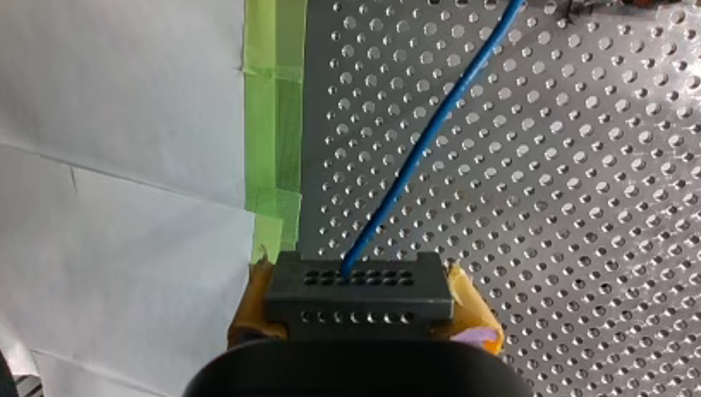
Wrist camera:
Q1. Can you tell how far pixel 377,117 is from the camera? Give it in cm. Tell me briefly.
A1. Somewhere near 40.7 cm.

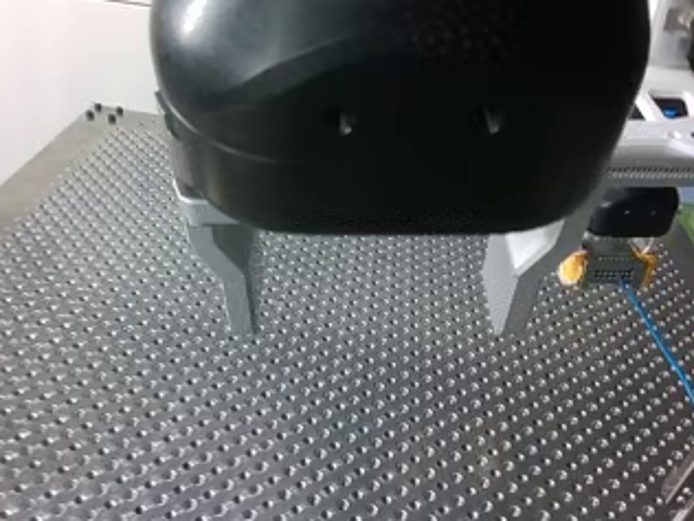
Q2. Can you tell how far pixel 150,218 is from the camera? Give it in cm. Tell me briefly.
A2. Somewhere near 71.7 cm.

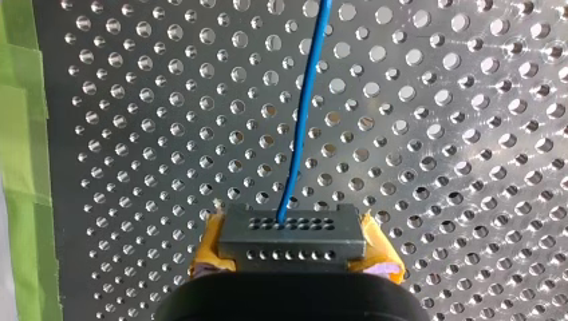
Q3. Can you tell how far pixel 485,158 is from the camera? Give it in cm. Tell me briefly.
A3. Somewhere near 23.8 cm.

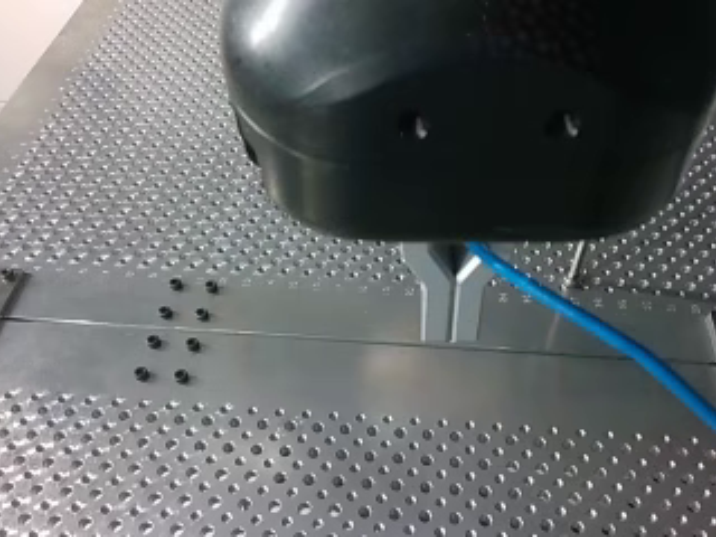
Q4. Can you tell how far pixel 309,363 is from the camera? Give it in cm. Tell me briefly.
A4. Somewhere near 52.9 cm.

